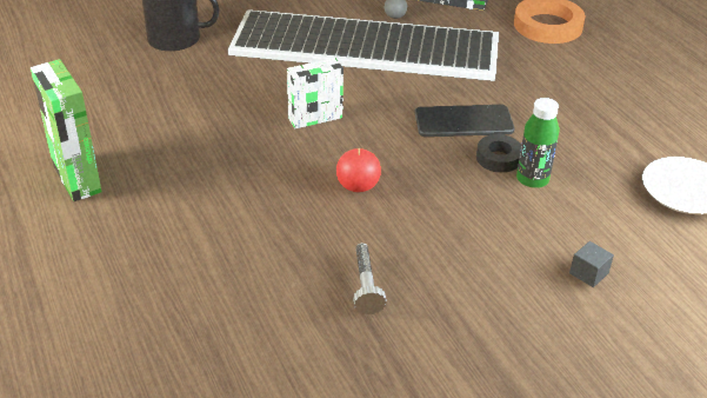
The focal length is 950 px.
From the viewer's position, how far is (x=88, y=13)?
5.433 feet

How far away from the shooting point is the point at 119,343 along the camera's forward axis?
43.29 inches

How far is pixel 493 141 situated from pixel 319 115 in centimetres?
25.7

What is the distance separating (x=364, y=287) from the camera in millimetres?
1127

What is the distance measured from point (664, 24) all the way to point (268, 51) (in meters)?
0.68

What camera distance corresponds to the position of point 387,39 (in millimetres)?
1579

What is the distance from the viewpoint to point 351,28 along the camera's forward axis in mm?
1597

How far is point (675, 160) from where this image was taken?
1345 mm

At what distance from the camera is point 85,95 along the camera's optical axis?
1468 millimetres

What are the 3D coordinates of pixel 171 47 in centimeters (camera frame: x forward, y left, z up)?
(156.3, 30.4, 25.2)

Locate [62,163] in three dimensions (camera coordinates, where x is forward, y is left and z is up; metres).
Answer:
(1.249, 0.388, 0.048)

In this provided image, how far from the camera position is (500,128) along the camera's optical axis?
4.626 ft

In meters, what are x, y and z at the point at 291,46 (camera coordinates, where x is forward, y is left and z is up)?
(1.557, 0.103, 0.251)

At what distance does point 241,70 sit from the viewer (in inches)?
60.21
